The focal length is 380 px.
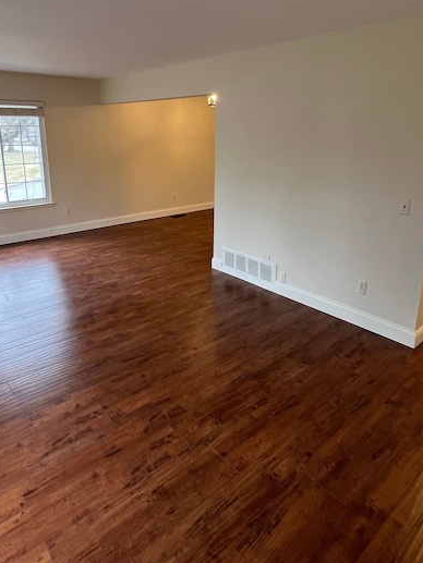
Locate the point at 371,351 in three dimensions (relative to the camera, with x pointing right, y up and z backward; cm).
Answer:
(123, -50, -317)

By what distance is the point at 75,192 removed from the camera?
5.91 metres

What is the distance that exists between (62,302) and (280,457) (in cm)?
257

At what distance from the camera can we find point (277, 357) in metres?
3.06

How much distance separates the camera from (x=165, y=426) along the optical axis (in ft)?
7.83

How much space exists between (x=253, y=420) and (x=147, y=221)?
16.5 ft

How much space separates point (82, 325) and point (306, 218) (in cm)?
228

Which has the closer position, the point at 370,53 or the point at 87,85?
the point at 370,53

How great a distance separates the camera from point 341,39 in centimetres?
282

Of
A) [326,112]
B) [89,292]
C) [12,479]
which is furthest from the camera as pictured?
[89,292]

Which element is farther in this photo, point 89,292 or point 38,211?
point 38,211

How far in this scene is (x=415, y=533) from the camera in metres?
1.89

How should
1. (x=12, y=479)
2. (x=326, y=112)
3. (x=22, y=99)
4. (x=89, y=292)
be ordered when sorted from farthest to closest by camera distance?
(x=22, y=99) → (x=89, y=292) → (x=326, y=112) → (x=12, y=479)

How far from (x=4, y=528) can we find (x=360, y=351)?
2530 millimetres

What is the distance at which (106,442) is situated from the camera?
226cm

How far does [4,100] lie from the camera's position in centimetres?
475

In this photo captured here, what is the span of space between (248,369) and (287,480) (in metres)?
0.91

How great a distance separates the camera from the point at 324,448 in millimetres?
2283

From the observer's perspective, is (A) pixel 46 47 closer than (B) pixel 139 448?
No

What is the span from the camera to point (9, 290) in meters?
4.04

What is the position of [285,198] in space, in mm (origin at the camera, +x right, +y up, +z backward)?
(708, 838, -3668)

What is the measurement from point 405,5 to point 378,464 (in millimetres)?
2696

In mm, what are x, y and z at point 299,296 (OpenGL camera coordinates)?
(853, -108, -3890)
